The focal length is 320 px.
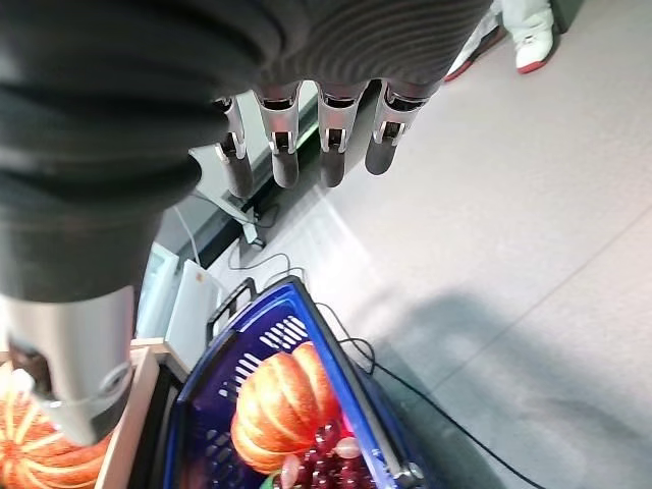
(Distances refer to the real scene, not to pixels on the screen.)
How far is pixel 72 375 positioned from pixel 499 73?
4.531ft

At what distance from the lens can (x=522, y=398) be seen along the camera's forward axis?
0.567 m

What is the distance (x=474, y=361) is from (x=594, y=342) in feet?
0.641

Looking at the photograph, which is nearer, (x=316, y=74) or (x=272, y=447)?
(x=316, y=74)

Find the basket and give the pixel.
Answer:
(256, 357)

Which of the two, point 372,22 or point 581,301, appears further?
point 581,301

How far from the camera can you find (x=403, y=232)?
3.252ft

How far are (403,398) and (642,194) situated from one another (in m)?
0.612

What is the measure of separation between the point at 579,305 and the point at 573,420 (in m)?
0.202

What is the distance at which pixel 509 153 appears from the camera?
0.871 metres

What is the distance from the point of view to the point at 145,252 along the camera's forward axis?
0.221ft

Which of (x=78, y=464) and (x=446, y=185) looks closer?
(x=78, y=464)

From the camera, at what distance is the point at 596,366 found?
525 mm

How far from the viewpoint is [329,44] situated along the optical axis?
7.4 centimetres

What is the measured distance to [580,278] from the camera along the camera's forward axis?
1.988 ft

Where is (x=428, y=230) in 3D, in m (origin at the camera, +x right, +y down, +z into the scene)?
(0.338, -0.089, 0.925)

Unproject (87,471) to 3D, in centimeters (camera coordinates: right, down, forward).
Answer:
(-29.7, 27.7, 42.3)

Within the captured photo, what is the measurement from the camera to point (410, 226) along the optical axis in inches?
38.86
